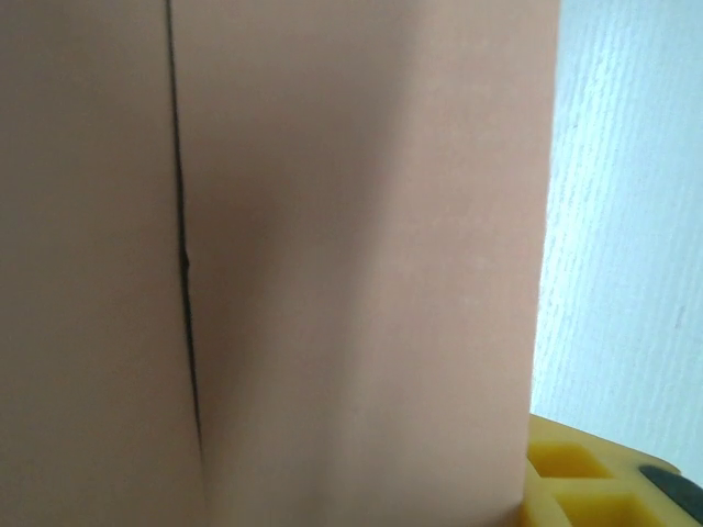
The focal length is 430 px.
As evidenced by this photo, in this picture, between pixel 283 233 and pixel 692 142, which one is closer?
pixel 283 233

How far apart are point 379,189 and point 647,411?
180 millimetres

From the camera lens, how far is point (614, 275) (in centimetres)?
16.2

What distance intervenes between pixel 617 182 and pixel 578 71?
43mm

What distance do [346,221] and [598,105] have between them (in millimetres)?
149

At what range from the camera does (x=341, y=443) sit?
52 millimetres

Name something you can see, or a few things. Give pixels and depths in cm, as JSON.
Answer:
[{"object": "paper box", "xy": [330, 220], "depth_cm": 4.7}]

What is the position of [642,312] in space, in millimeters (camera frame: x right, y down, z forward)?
(113, 19, 164)

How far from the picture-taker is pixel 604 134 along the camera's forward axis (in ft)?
0.510

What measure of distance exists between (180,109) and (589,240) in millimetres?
159

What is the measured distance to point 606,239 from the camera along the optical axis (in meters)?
0.160

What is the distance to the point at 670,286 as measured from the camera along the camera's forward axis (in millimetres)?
162

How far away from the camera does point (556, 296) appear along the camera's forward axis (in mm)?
164

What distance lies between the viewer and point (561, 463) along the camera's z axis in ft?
0.229

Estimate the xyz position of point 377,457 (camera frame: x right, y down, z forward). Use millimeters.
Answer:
(4, 24, 53)

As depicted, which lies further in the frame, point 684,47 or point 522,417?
point 684,47

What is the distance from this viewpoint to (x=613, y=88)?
0.503 ft
